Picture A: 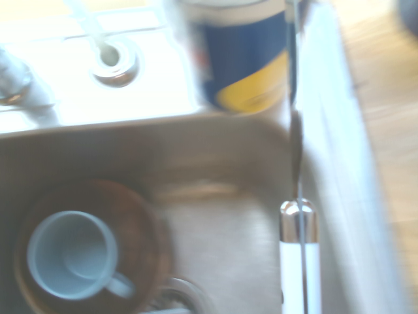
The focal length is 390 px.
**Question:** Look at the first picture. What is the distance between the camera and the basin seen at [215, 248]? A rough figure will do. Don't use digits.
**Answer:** Twenty inches.

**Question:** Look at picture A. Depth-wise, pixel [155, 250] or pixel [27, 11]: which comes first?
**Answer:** Pixel [155, 250].

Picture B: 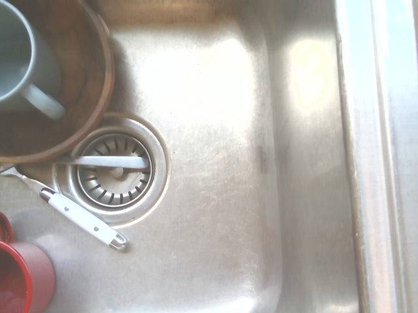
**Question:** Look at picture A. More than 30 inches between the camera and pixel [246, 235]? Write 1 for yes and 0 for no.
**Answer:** 0

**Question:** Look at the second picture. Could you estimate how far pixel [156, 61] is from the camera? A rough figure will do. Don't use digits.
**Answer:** Seventeen inches.

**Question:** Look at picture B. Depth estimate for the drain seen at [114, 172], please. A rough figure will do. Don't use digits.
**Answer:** Seventeen inches.

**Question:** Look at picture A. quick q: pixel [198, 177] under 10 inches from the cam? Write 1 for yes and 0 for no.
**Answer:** 0

